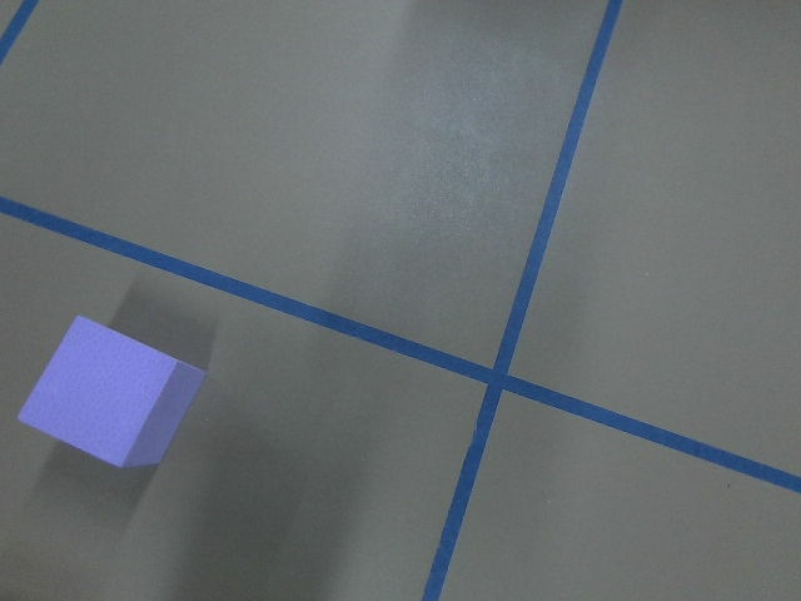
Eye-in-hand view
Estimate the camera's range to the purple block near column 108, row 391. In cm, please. About 30.5 cm
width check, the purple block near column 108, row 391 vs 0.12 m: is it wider No
